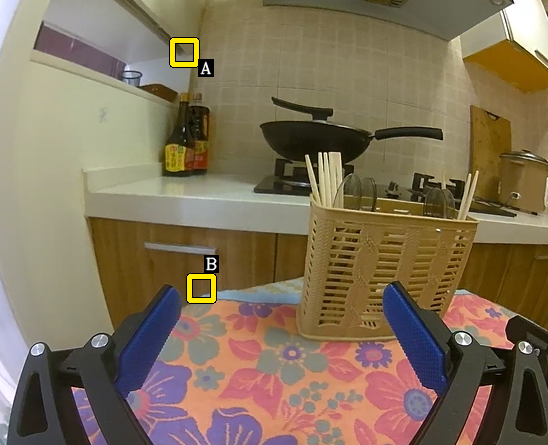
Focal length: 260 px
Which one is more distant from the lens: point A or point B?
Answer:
point A
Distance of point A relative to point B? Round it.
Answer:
~91 cm
